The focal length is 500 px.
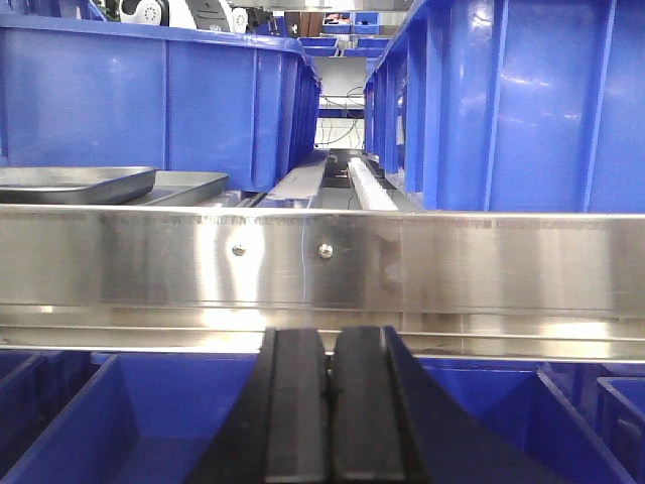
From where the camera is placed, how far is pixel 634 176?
1.081ft

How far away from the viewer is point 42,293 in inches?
13.22

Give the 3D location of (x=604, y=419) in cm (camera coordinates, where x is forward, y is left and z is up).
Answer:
(81.3, -45.6, -31.5)

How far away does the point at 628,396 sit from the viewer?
836 mm

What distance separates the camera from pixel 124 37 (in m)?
0.542

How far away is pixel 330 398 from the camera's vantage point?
8.8 centimetres

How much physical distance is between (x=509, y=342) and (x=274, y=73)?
0.386 metres

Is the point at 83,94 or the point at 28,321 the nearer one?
the point at 28,321

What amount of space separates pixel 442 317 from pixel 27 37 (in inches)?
20.73

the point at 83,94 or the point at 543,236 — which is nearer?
the point at 543,236

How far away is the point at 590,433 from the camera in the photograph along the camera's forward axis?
0.750 m

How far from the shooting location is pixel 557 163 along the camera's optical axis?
0.332 m

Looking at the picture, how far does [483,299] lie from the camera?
0.323 metres

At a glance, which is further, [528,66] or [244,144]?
[244,144]

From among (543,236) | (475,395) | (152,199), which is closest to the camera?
(543,236)

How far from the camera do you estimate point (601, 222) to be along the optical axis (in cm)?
30.3

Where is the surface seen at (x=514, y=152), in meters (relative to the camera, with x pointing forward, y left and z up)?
(0.332, -0.127, 0.049)

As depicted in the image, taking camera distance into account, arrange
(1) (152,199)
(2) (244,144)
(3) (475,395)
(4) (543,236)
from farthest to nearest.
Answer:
(3) (475,395), (2) (244,144), (1) (152,199), (4) (543,236)

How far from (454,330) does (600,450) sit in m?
0.563

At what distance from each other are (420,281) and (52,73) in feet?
1.575

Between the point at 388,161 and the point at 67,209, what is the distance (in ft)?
1.383

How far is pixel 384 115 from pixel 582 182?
1.413 ft

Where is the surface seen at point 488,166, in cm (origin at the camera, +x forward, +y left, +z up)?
(33.2, -11.0, 3.9)
